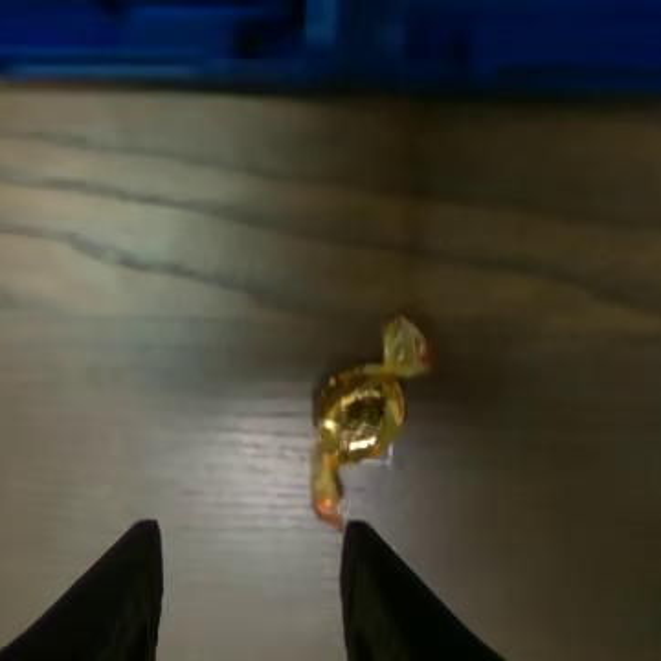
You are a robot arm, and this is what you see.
Question: Along the gripper's pointing direction, how far is the fingertip plane from the gold foil-wrapped candy at pixel x=358, y=397? Report lengths in centimetres. Format: JSON
Answer: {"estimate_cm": 5.3}

Question: Is the gripper currently to the right of the gold foil-wrapped candy at pixel x=358, y=397, so that it must move left? Format: JSON
Answer: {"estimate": false}

Question: Say the depth of the blue three-compartment tray at pixel x=643, y=46. Report lengths in centimetres. Format: JSON
Answer: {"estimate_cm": 11.7}

Question: How far does the blue three-compartment tray at pixel x=643, y=46 sit to either side of the jaws? Report lengths in centimetres. Format: JSON Positive means left.
Answer: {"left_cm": -7.4}

